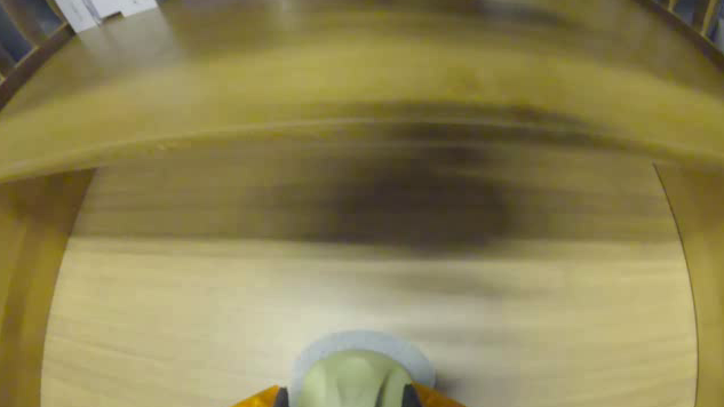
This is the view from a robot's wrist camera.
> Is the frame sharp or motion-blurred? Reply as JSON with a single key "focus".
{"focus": "motion-blurred"}
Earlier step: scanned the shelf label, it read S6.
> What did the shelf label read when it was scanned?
S6
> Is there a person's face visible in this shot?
No, there's no face in view.
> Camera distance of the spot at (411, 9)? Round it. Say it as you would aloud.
sixteen centimetres
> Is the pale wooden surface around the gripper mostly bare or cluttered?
It's mostly bare.
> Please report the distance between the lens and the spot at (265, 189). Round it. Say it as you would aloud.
twenty-five centimetres
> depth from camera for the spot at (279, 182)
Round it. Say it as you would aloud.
twenty-five centimetres
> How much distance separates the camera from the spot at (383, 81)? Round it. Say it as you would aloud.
twelve centimetres
